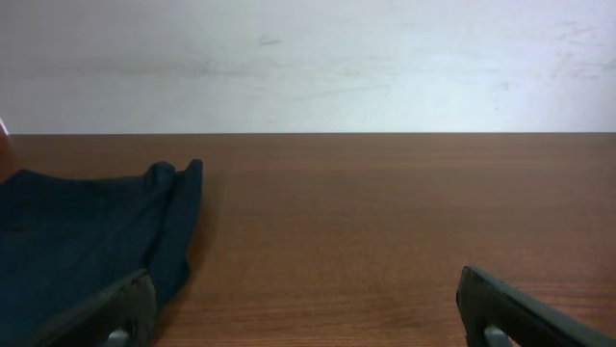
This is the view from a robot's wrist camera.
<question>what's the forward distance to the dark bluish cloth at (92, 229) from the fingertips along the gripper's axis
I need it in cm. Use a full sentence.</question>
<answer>Along the gripper's pointing direction, the dark bluish cloth lies ahead of the fingertips by 18.7 cm.</answer>
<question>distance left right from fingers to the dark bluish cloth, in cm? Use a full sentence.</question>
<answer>The sideways correction needed to align the end effector with the dark bluish cloth is 22.0 cm left.</answer>
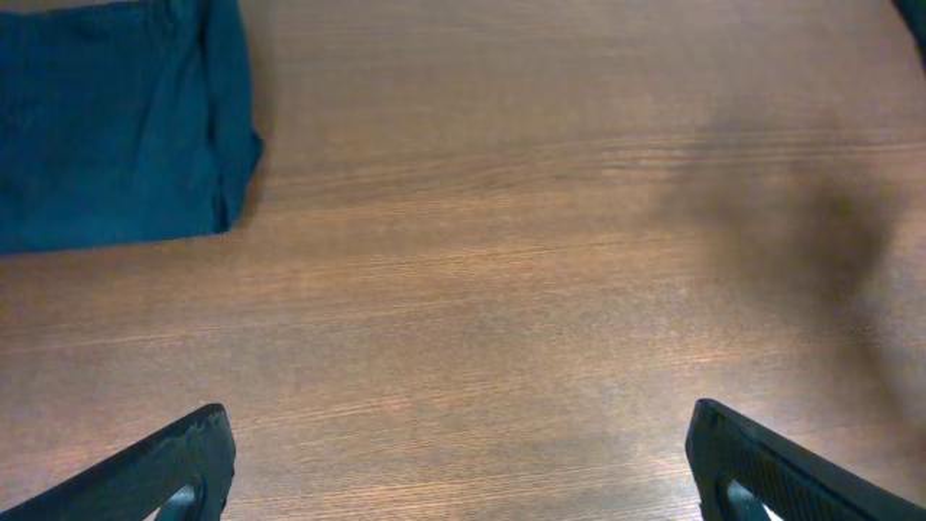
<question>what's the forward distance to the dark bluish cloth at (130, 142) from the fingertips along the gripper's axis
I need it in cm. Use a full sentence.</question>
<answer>Along the gripper's pointing direction, the dark bluish cloth at (130, 142) lies ahead of the fingertips by 29.3 cm.</answer>
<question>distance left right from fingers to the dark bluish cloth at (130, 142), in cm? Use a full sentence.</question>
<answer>The sideways correction needed to align the end effector with the dark bluish cloth at (130, 142) is 25.9 cm left.</answer>
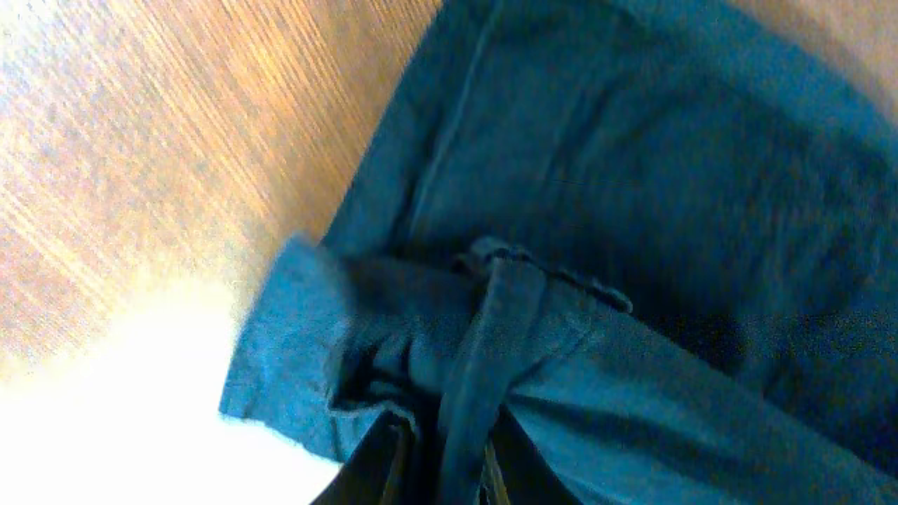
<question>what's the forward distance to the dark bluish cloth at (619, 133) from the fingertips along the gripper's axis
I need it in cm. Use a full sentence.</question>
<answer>Along the gripper's pointing direction, the dark bluish cloth lies ahead of the fingertips by 11.3 cm.</answer>
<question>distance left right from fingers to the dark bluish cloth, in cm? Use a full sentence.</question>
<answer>The sideways correction needed to align the end effector with the dark bluish cloth is 6.8 cm right.</answer>
